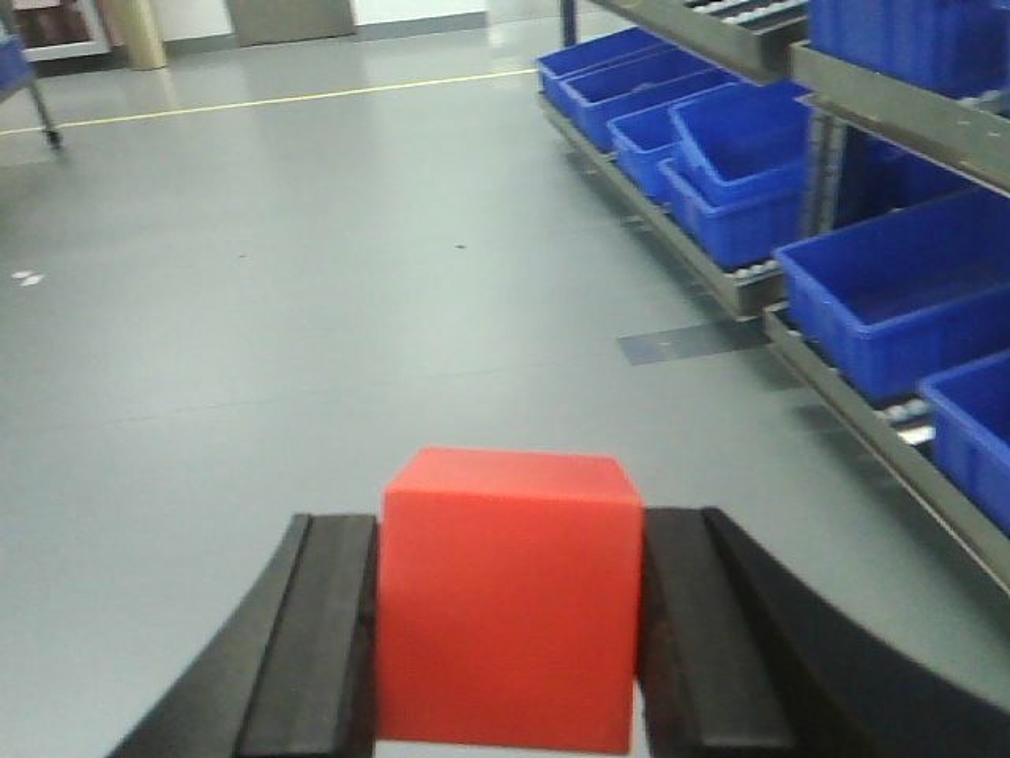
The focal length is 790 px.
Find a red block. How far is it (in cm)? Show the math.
Location: (510, 551)
Edges: (378, 591), (638, 607)
Apparent size = sqrt((638 - 378)**2 + (607 - 591)**2) = 260 px
Real size ~ 3.5 cm
Depth = focal length * real size / apparent size = 790 * 3.5 / 260 = 10.6 cm
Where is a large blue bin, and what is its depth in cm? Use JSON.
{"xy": [900, 292], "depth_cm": 147.2}
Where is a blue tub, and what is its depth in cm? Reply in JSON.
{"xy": [654, 79], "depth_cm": 267.4}
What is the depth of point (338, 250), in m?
2.723
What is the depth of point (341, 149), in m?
3.780
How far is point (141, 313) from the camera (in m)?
2.462
